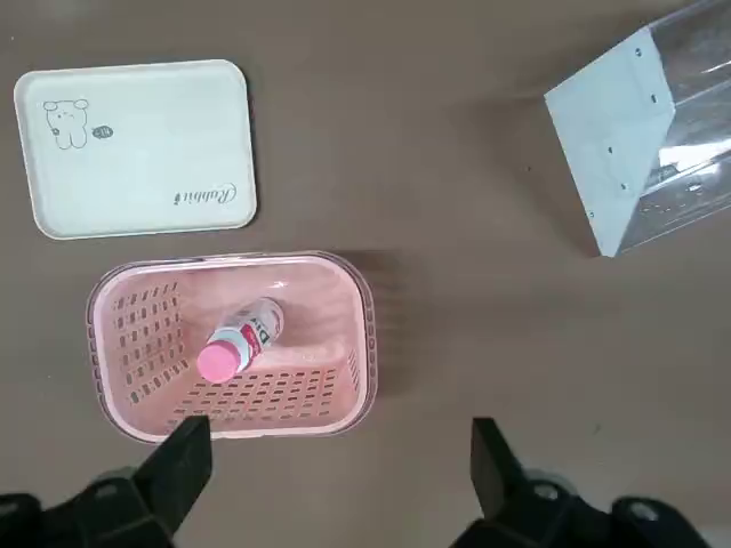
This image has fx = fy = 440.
Input: Locate the pink cap and estimate the distance from the camera (cm).
Output: column 216, row 363, 43.2 cm
Input: Where in the image can you see a brown desk?
Output: column 434, row 171
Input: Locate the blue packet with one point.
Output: I can't spot any blue packet.
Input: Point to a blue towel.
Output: I don't see any blue towel in this image.
